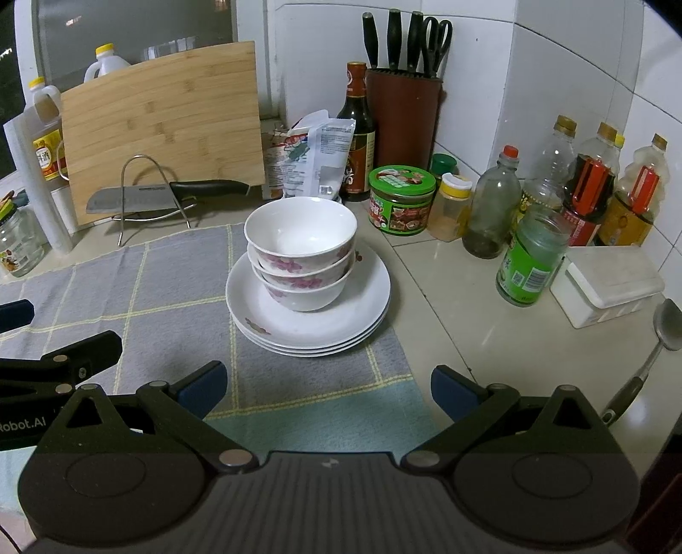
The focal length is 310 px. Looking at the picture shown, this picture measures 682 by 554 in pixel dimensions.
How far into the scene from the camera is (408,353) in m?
0.333

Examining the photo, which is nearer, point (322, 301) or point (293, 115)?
point (322, 301)

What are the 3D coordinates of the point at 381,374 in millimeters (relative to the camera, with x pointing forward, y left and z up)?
(314, -52, -84)

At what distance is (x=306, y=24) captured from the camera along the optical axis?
0.397m

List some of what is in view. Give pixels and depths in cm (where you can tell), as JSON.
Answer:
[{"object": "spoon", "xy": [668, 327]}, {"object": "white box", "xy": [610, 281]}, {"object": "grey checked cloth", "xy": [162, 289], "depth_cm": 39.2}, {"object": "knife block", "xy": [403, 115], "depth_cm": 44.9}]

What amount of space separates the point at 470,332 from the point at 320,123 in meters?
0.376

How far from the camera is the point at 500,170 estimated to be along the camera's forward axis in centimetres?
36.1

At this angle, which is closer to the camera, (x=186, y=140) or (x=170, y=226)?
(x=186, y=140)

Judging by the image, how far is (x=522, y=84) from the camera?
0.303 m

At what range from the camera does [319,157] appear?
471 millimetres

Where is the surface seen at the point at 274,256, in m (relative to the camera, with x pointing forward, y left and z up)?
(0.266, 0.047, 0.030)

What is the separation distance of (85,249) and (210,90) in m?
0.367

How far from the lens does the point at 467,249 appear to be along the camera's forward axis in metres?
0.456

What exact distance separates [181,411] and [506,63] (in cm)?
48.1

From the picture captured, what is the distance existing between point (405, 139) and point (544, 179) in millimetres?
240

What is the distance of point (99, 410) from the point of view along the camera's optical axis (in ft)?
0.200

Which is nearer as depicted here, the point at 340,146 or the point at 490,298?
the point at 490,298

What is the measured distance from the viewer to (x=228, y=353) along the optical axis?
0.328m
